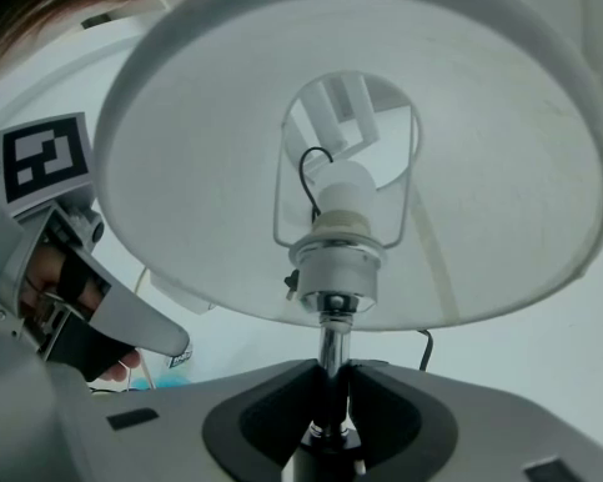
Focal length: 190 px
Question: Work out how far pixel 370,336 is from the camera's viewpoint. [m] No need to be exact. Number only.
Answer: 0.34

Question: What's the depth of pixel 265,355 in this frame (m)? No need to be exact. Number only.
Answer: 0.45

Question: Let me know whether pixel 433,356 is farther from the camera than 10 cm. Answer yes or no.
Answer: yes

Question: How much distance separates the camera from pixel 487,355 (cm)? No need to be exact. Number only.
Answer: 20

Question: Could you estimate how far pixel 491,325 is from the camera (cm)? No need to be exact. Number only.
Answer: 22

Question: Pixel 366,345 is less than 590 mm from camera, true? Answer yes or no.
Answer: yes

